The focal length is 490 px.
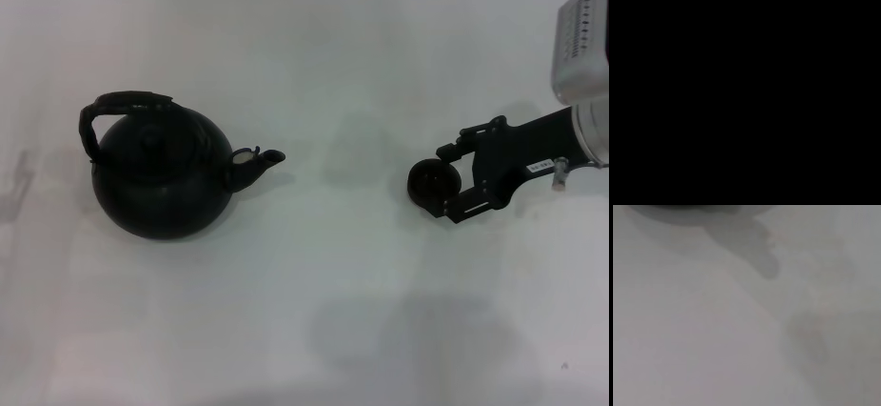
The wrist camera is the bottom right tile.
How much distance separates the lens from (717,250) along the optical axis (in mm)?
311

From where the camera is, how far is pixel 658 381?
0.853ft

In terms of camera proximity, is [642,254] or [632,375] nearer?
[632,375]

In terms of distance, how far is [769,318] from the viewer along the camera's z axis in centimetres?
28.0

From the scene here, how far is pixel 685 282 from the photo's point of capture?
29.7cm

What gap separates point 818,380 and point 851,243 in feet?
0.32

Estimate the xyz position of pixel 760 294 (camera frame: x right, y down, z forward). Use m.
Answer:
(0.008, -0.006, 0.290)

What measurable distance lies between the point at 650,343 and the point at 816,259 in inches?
4.40

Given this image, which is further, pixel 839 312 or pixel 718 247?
pixel 718 247

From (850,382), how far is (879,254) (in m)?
0.09

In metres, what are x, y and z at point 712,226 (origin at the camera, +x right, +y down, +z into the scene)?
(-0.023, -0.052, 0.324)

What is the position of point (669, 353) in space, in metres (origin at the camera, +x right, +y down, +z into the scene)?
(-0.042, 0.026, 0.269)

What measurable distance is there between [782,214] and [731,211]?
0.04 m

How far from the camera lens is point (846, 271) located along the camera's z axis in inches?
11.69

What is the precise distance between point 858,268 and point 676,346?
0.12 m

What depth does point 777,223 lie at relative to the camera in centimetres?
32.3

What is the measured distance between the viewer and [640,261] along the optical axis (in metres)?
0.31

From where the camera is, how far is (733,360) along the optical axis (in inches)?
10.43

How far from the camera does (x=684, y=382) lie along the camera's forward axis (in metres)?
0.26

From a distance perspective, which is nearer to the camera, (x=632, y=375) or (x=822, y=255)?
(x=632, y=375)

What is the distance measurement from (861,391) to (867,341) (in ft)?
0.10
